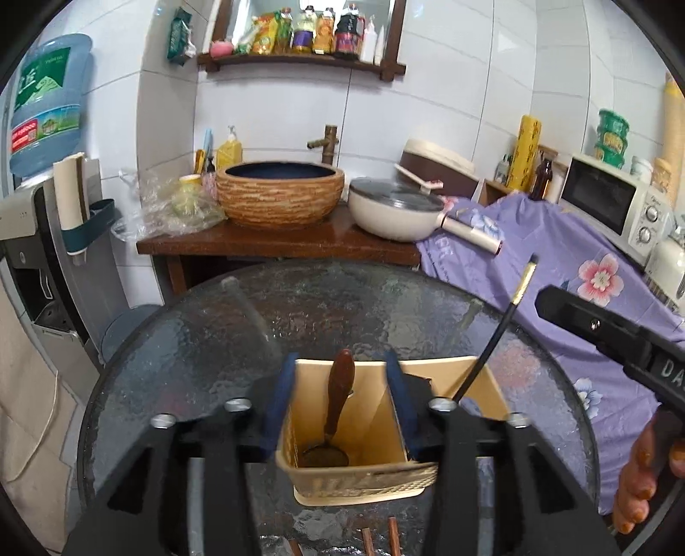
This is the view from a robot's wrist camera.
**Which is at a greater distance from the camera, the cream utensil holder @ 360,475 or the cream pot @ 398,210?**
cream pot

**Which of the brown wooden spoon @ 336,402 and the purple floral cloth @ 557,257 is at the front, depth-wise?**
brown wooden spoon

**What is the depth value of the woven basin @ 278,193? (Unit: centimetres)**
57.8

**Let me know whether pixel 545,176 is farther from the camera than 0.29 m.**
Yes.

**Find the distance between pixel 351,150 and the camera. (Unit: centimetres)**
92.4

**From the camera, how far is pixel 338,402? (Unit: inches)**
6.2

